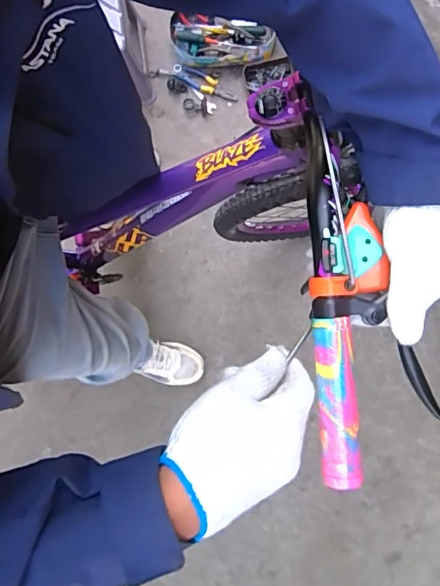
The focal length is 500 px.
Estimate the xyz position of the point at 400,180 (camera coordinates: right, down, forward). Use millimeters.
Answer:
(145, -93, 374)

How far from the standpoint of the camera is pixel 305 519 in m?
1.350

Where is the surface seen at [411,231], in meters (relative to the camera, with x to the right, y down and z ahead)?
(0.157, -0.054, 0.389)

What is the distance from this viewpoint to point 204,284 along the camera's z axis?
4.497 ft

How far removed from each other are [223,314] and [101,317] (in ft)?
1.940

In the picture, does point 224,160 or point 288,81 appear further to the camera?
point 224,160

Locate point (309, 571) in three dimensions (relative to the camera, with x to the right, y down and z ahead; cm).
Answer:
(23.0, 64.7, 133.0)

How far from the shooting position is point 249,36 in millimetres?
1342

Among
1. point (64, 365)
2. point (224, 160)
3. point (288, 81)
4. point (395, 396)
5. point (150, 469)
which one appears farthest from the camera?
point (395, 396)

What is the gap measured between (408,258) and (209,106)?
1.137 m

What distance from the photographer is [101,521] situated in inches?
14.06

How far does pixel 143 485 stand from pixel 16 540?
0.080 metres

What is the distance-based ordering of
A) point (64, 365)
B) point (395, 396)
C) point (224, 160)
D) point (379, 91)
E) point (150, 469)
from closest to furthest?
point (379, 91) < point (150, 469) < point (224, 160) < point (64, 365) < point (395, 396)

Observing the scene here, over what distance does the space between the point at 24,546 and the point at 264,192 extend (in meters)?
0.621

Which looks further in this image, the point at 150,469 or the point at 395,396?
the point at 395,396

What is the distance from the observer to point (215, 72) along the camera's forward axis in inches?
54.03

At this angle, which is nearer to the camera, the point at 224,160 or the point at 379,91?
the point at 379,91

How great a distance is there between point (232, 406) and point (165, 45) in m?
1.304

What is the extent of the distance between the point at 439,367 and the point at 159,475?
43.98 inches

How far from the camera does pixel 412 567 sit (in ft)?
4.257

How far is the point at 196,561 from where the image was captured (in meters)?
1.381

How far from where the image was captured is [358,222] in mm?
421

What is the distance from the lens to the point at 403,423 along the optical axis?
1.351 meters
